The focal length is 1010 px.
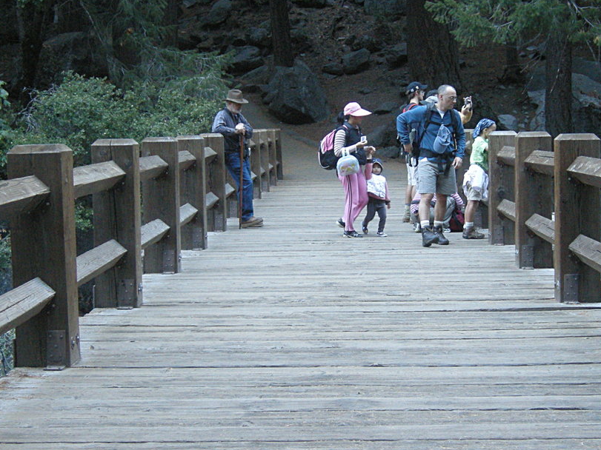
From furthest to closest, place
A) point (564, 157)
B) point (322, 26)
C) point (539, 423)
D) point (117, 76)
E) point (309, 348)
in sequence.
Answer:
point (322, 26) > point (117, 76) > point (564, 157) > point (309, 348) > point (539, 423)

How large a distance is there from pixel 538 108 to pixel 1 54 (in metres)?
15.5

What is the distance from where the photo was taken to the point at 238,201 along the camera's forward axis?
12610mm

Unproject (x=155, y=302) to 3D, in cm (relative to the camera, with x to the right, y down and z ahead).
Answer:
(-106, 57, 751)

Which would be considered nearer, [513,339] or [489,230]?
[513,339]

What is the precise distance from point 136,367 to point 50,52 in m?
21.3

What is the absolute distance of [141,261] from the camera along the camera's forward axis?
8.18 metres

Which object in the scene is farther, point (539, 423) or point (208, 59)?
point (208, 59)

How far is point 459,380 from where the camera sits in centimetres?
520

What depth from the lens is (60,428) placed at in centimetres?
455

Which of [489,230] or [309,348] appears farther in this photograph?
[489,230]

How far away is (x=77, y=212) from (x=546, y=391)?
12.8 metres

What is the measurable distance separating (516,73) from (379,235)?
19.1 meters

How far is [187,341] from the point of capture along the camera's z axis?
6.24 metres

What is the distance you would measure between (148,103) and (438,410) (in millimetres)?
16613

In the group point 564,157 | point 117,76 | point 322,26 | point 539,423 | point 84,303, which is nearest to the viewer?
point 539,423

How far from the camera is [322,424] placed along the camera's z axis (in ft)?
14.9

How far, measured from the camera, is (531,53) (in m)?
31.6

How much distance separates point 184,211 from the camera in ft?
33.4

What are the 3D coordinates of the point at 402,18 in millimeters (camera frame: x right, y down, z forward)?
(3720, -7565, 36671)

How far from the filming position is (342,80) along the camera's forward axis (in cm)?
3427

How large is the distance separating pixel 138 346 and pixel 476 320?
2.22 meters

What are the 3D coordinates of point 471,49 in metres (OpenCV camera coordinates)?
(5.75, -5.92, 33.50)
